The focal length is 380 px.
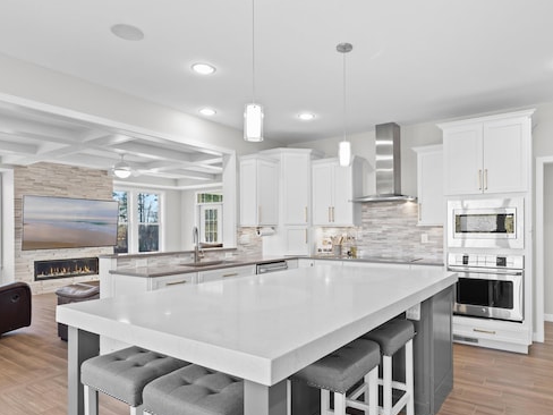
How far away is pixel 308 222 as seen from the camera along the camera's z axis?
5.47 meters

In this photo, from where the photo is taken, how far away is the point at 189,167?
7736 mm

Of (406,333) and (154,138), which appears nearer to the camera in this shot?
(406,333)

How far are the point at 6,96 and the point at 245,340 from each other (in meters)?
3.15

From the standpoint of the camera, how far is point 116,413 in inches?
105

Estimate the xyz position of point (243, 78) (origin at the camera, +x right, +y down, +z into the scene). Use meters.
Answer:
(-0.30, -1.19, 3.64)

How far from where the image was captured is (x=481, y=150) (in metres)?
3.93

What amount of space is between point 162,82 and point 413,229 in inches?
136

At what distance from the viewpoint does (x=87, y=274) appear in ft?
28.0

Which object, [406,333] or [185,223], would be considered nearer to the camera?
[406,333]

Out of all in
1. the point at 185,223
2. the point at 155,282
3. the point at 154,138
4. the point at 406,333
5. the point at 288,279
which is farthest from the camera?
the point at 185,223

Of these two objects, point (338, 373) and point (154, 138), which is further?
point (154, 138)

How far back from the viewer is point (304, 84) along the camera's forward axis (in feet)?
12.3

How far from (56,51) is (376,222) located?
4026 mm

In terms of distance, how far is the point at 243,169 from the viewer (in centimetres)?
537

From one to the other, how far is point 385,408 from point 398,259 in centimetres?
303

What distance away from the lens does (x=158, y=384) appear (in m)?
1.41

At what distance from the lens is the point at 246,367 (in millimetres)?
1052

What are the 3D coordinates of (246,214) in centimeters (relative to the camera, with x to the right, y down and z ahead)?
(-40, 11, 531)

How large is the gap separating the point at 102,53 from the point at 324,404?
3026 millimetres

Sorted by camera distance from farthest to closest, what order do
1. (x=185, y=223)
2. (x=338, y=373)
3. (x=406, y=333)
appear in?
(x=185, y=223), (x=406, y=333), (x=338, y=373)

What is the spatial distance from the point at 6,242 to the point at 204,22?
6.89 meters

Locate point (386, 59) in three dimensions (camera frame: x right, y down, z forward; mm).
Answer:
(927, -1229, 3173)
